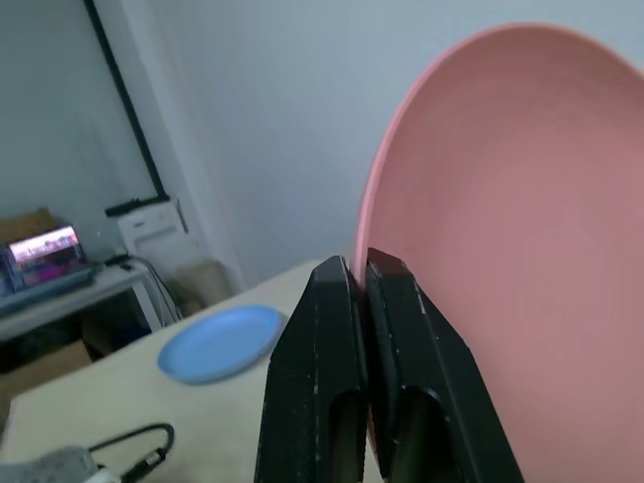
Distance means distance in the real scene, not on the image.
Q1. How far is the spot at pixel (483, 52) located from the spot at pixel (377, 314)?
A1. I get 9.3 cm.

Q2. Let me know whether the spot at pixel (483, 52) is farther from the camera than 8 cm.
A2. yes

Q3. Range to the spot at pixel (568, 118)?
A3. Maybe 14.9 cm.

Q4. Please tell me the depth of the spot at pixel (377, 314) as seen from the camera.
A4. Around 7.2 cm.

